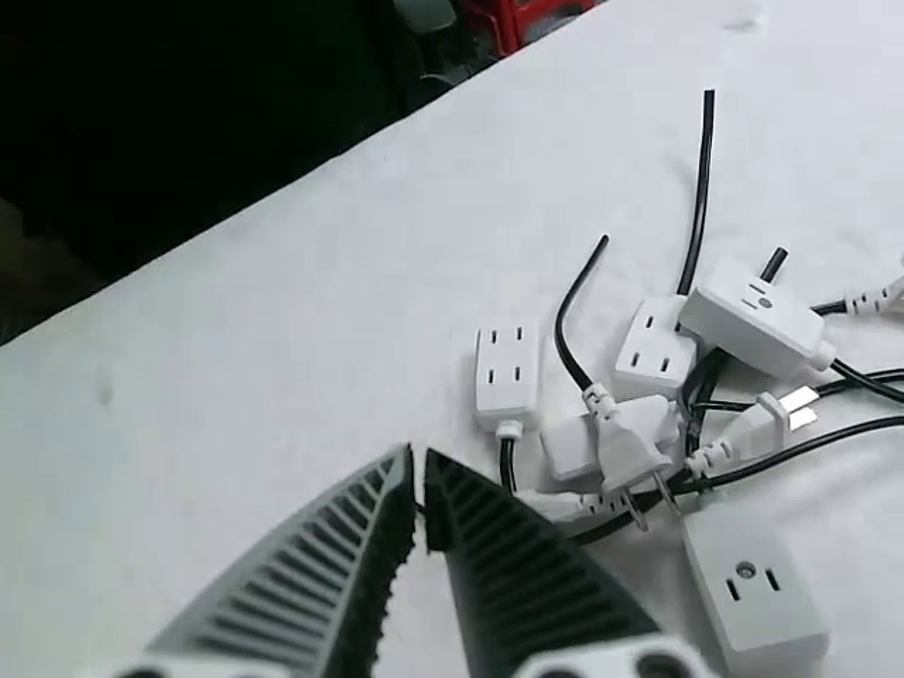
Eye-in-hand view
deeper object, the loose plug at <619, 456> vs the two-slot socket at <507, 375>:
the two-slot socket
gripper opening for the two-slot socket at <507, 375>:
27 mm
